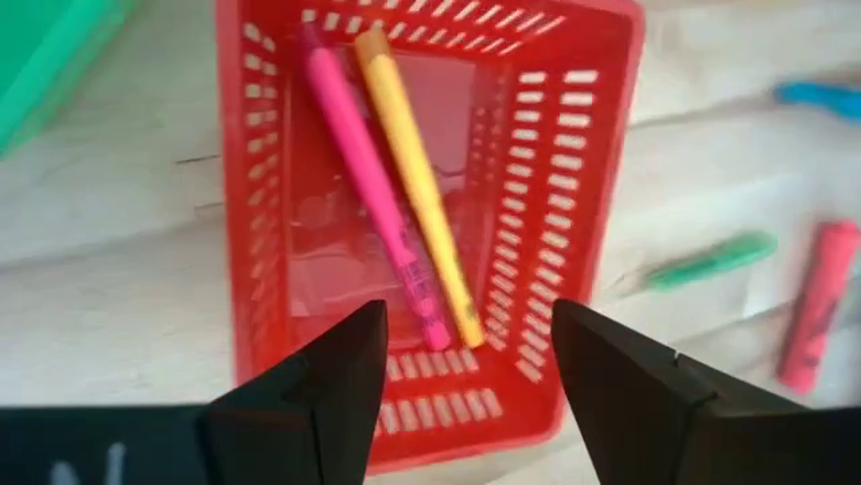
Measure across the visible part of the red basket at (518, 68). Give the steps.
Actual size: about 11.3 cm
Edges: (229, 235), (602, 235)
Apparent size = 602 - 229 = 373 px
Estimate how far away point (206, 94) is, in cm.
14.4
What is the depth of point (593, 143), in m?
0.142
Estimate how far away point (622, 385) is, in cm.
7.5
